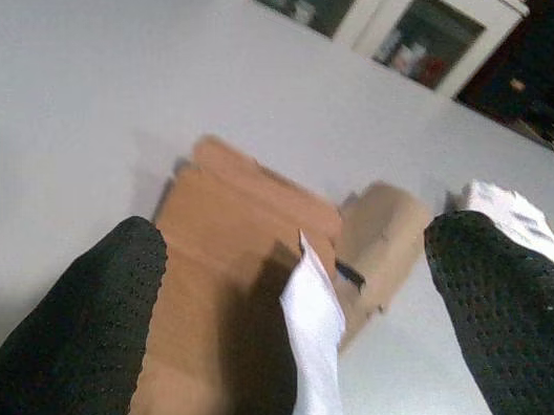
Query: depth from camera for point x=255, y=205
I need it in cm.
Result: 22.5 centimetres
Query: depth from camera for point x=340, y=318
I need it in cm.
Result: 19.2 centimetres
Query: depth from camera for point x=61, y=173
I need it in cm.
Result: 20.9 centimetres
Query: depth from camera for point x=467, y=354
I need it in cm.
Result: 8.5 centimetres
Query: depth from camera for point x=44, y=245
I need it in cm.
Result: 17.7 centimetres
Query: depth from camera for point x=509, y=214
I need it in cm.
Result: 38.6 centimetres
